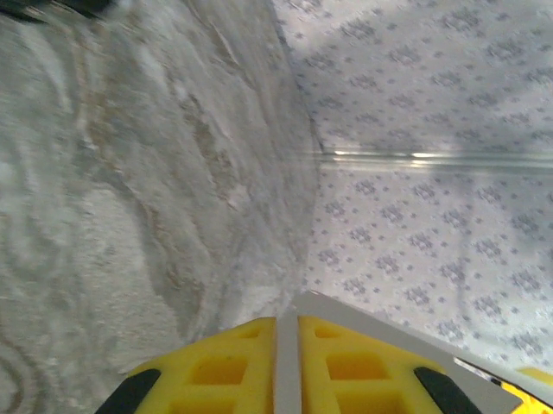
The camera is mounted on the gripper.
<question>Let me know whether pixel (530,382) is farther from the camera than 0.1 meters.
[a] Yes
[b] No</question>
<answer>a</answer>
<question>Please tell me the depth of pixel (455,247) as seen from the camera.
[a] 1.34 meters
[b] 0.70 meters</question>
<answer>b</answer>
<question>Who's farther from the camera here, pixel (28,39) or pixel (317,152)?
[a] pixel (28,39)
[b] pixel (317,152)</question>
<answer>b</answer>
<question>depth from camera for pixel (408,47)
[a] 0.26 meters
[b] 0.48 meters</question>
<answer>b</answer>
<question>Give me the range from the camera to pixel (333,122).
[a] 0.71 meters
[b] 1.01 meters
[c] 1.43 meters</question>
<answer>a</answer>
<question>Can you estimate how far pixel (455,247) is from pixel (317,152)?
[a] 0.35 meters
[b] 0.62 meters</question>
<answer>a</answer>
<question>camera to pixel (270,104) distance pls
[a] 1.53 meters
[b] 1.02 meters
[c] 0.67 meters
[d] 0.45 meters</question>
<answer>d</answer>
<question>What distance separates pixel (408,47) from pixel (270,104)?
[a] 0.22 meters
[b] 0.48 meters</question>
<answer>a</answer>
